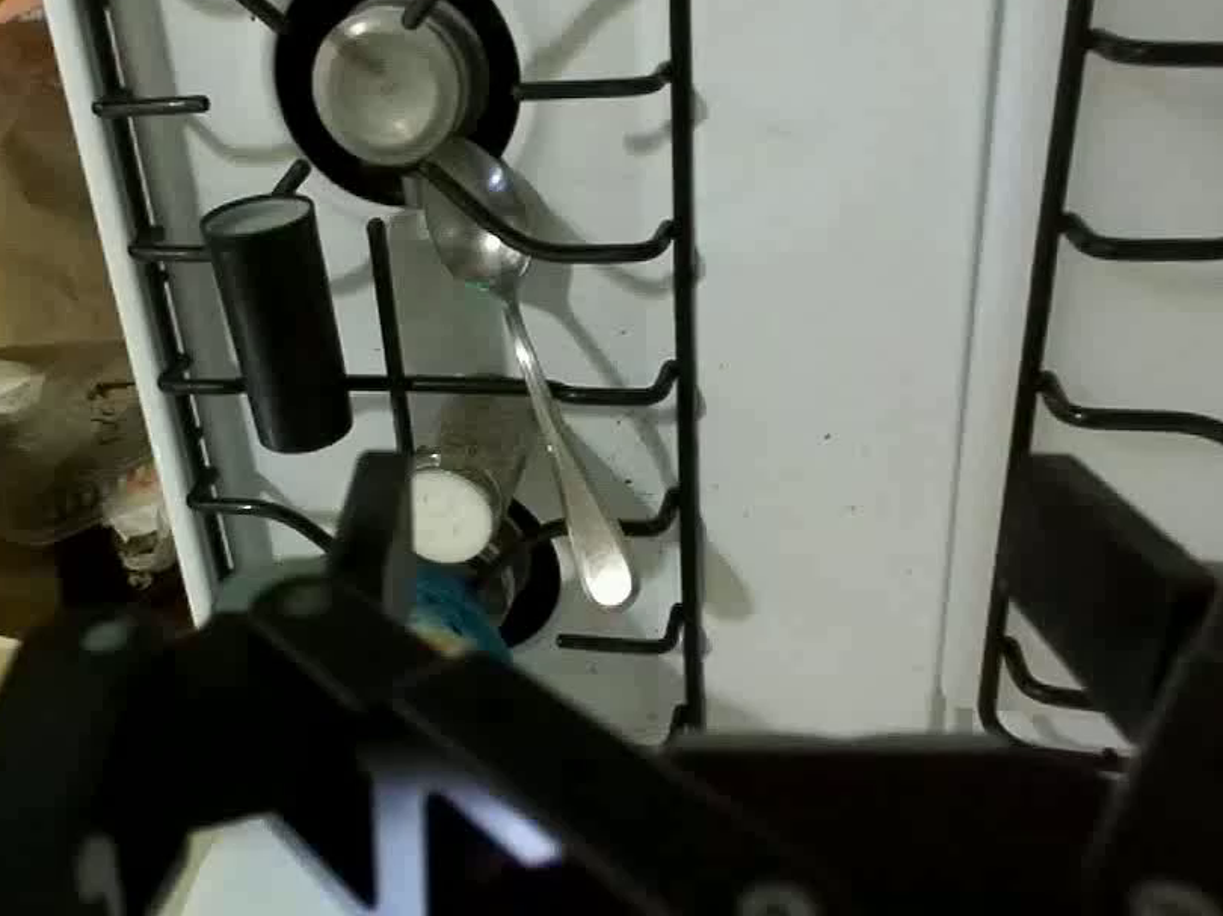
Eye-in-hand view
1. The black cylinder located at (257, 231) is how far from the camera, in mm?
Somewhere near 383 mm.
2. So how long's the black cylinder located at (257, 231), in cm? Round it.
It's 10 cm long.
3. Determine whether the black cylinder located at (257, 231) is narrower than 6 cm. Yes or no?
Yes
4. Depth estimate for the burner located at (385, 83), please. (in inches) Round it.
Close to 17 in.
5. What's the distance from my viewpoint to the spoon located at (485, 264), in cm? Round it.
The depth is 44 cm.
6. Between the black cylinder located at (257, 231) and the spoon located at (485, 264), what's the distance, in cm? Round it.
My estimate is 9 cm.
